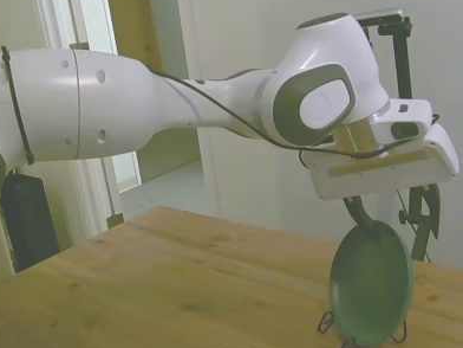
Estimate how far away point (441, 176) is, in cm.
59.8
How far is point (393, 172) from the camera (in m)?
0.623
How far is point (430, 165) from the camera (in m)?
0.596
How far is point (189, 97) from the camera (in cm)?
58.5
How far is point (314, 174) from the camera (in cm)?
67.8
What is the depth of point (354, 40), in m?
0.552
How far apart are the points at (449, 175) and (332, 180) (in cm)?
15.3
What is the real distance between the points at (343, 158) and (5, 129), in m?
0.429
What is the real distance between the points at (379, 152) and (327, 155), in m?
0.075
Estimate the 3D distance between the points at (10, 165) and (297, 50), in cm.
33.4
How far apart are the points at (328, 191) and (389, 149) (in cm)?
11.4
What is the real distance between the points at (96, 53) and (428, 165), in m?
0.427
